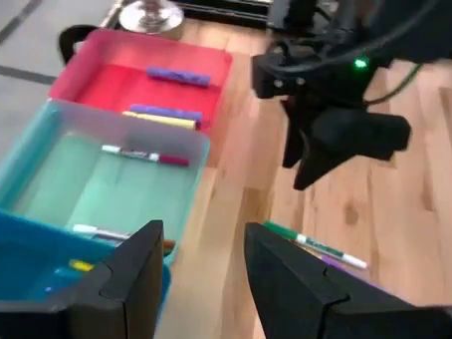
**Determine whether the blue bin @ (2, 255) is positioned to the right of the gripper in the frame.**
nope

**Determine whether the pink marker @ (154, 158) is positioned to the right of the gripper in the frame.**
nope

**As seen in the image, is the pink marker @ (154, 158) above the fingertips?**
Yep.

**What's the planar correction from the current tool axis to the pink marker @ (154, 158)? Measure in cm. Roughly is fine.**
Left 5 centimeters, then down 8 centimeters.

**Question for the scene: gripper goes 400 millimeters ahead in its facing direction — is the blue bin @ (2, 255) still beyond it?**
nope

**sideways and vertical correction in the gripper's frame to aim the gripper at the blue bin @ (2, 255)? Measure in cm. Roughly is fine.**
Left 24 centimeters, then down 17 centimeters.

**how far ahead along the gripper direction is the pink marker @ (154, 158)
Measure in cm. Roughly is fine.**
Roughly 37 centimeters.

